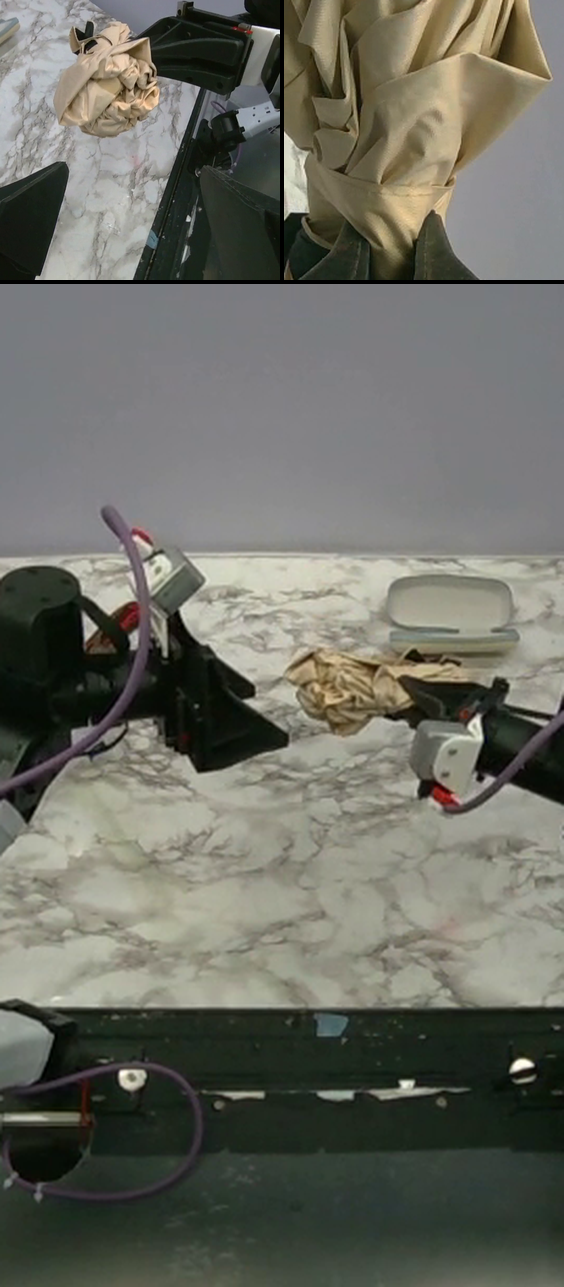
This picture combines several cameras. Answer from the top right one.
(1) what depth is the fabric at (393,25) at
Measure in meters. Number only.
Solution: 0.102
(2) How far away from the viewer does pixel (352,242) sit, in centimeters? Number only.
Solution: 11.4
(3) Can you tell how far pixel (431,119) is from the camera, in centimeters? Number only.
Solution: 10.7
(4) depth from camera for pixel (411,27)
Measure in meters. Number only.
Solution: 0.103
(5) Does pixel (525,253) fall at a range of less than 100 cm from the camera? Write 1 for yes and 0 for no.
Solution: 1
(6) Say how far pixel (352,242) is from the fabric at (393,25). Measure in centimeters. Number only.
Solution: 5.1
